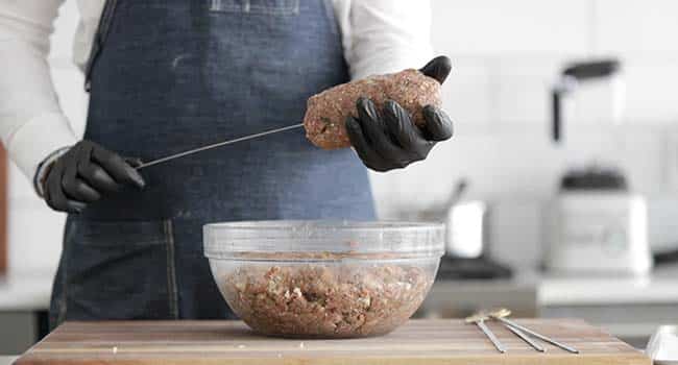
Query: Which is nearer to us in this shot, the spot at pixel column 237, row 76 or the bowl rim?
A) the spot at pixel column 237, row 76 B) the bowl rim
Result: B
Query: Estimate how far from the lens the black glove at pixel column 398, row 128 is.
A) 182 cm B) 85 cm
Result: A
Query: Is the separation between the ground beef mixture at pixel column 325, row 299 and the camera under 300 cm?
A) No B) Yes
Result: B
Query: What's the range from the camera to the glass mixing bowl?
A) 179 cm B) 56 cm C) 100 cm
Result: A
